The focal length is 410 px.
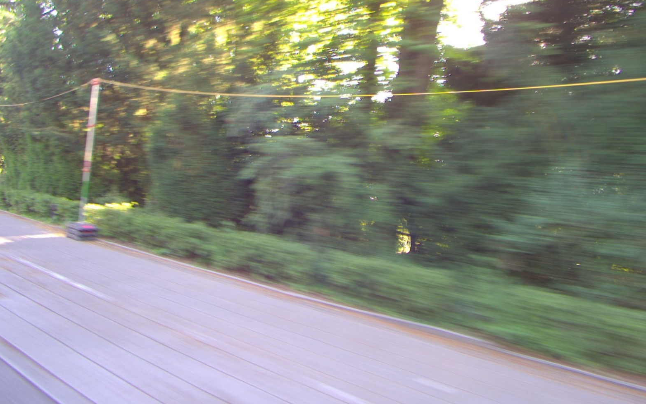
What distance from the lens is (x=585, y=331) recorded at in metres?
4.27

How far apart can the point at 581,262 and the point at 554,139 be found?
73.6 inches

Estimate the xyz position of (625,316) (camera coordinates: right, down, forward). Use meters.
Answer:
(3.07, 1.12, 4.09)

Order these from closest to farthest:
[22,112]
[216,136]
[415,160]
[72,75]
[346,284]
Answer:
[346,284] → [216,136] → [415,160] → [72,75] → [22,112]

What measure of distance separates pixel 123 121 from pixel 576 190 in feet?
35.5

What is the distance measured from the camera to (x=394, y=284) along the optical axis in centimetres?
525

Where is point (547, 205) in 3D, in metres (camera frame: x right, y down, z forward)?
(2.90, 0.05, 5.27)

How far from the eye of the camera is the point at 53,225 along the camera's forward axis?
11139 millimetres

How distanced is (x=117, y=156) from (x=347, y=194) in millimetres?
10125

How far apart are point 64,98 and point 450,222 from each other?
10.7 metres

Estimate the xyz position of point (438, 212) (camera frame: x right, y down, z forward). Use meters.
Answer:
(1.93, 0.17, 6.81)

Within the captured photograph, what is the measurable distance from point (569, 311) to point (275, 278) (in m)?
4.33

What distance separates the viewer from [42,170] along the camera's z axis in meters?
12.7

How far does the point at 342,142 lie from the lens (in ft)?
27.0

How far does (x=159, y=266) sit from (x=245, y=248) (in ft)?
5.17

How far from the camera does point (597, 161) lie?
203 inches

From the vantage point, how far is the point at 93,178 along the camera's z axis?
41.9ft

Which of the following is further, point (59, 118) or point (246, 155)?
point (59, 118)

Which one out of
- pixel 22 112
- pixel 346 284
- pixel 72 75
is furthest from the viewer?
pixel 22 112

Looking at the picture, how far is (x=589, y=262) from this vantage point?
544cm

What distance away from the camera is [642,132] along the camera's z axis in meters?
4.82

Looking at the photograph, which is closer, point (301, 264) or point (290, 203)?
point (301, 264)

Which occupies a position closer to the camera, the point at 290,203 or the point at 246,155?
the point at 290,203
